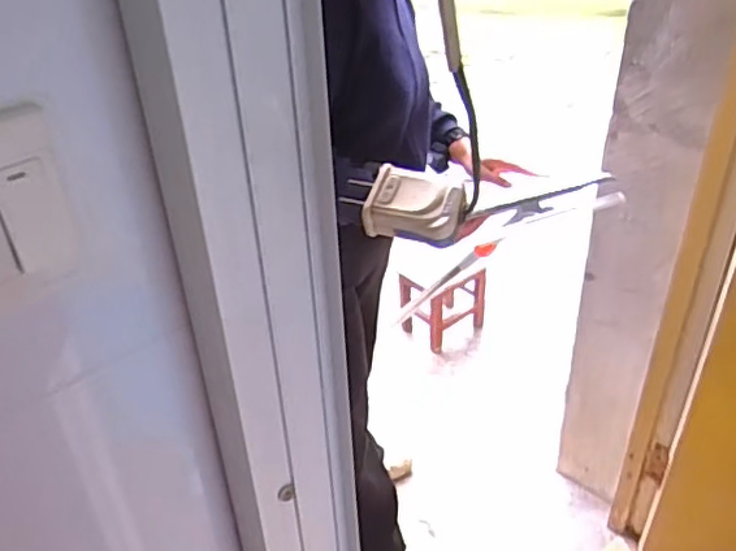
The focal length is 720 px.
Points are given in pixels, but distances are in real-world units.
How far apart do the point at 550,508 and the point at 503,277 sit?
82.1 cm

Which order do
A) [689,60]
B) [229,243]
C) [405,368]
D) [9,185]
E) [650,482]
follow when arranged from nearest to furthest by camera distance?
[9,185] < [229,243] < [689,60] < [650,482] < [405,368]

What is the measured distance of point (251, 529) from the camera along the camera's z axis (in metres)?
0.494

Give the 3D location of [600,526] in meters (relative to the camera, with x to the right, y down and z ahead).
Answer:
(0.532, 0.576, 1.655)

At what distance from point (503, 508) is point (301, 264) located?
1502 millimetres

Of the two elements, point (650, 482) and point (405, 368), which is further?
point (405, 368)

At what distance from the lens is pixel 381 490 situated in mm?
1573

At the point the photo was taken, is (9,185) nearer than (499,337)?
Yes

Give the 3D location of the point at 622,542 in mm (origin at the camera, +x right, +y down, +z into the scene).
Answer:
(568, 597, 1613)

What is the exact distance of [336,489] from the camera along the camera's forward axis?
21.55 inches

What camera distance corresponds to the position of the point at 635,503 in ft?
5.133

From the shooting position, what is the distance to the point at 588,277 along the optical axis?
1472mm

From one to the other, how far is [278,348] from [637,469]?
1306 millimetres

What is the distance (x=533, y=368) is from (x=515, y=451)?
1.639 feet

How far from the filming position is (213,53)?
319mm

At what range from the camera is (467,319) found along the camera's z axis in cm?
237.0

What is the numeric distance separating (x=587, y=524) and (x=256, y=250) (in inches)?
59.31

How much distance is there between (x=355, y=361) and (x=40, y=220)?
1.081 m

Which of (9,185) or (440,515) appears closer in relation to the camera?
(9,185)

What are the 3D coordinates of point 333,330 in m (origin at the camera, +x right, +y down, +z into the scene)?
(-0.022, 0.035, 0.460)

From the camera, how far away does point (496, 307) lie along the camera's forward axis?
2.389m

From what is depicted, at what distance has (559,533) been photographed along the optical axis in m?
1.654

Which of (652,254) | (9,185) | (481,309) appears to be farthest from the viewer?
(481,309)
